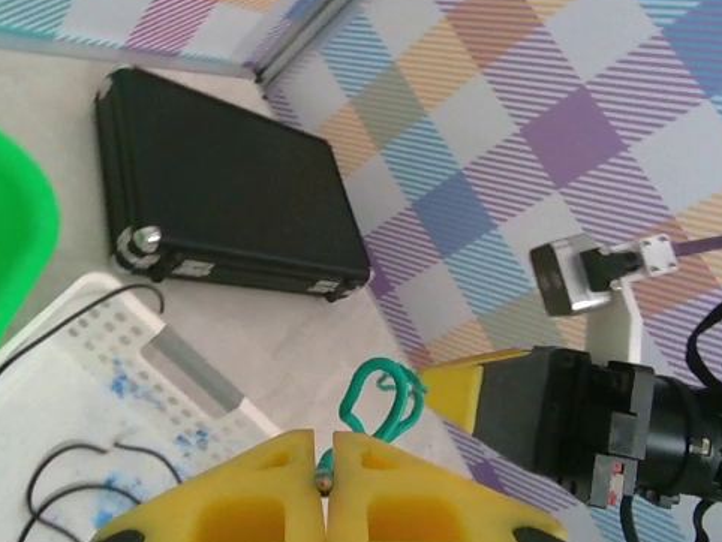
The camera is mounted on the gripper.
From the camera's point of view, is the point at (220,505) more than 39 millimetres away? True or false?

True.

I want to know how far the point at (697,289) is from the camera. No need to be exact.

~659 millimetres.

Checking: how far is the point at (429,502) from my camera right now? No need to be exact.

~73 millimetres.

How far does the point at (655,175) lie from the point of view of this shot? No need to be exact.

~659 millimetres.

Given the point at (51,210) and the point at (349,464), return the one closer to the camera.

The point at (349,464).

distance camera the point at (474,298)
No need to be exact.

~793 millimetres.

